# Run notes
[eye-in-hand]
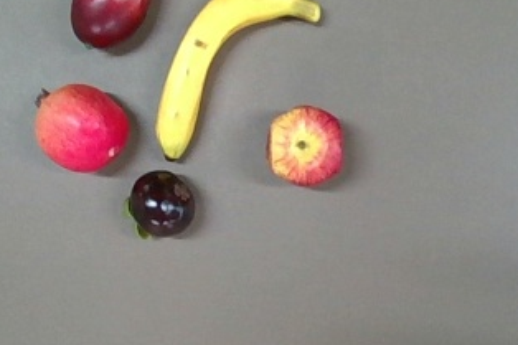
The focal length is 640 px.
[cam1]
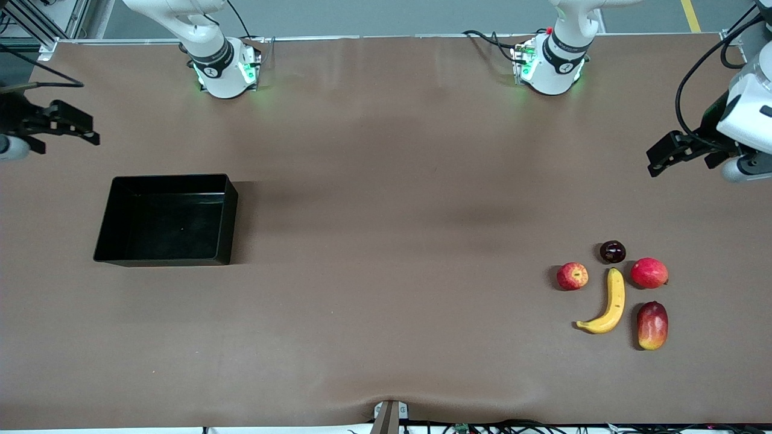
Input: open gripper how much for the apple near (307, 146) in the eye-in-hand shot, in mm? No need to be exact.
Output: 64 millimetres
